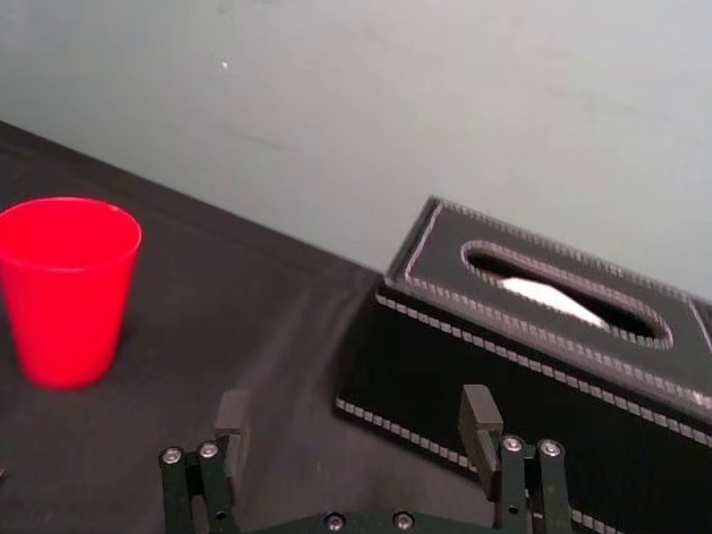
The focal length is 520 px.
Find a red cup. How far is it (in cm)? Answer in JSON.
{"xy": [64, 291], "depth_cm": 22.1}
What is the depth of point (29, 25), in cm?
77.2
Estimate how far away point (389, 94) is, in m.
0.656
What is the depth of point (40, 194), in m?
0.406
